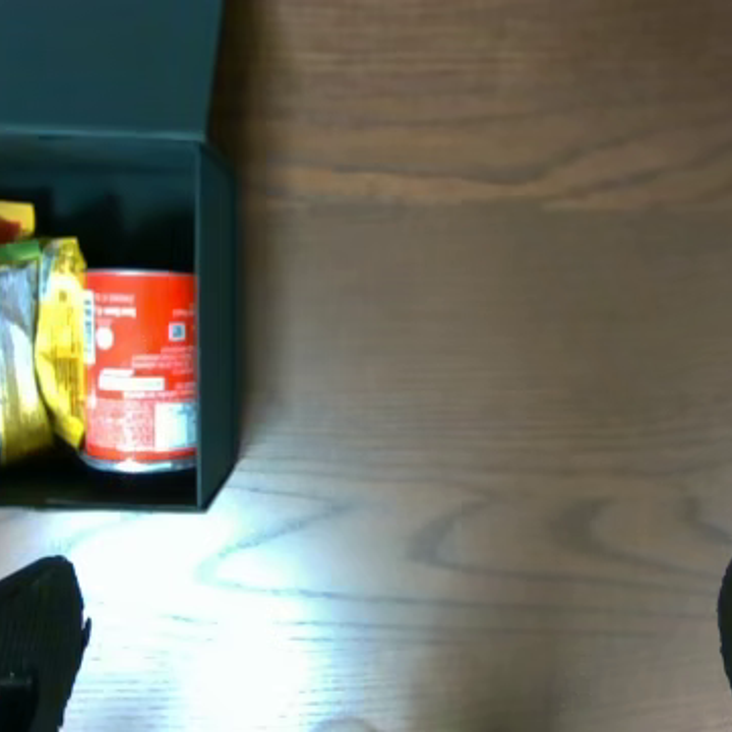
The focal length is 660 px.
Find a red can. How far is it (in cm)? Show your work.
Location: (141, 303)
Opposite edges: (139, 271), (139, 470)
Size in pixels = 470 − 271 = 199 px
Actual size ≈ 10.1 cm
Depth = focal length × actual size ÷ size in pixels = 660 × 10.1 ÷ 199 = 33.5 cm
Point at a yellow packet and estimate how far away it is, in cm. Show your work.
Location: (59, 328)
Opposite edges: (59, 238), (59, 436)
Size in pixels = 436 − 238 = 198 px
Actual size ≈ 10.8 cm
Depth = focal length × actual size ÷ size in pixels = 660 × 10.8 ÷ 198 = 36.0 cm
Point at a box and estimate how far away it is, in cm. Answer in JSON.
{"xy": [27, 100], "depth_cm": 29.9}
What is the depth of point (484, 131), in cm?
38.8
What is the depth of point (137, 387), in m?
0.332
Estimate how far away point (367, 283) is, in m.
0.397
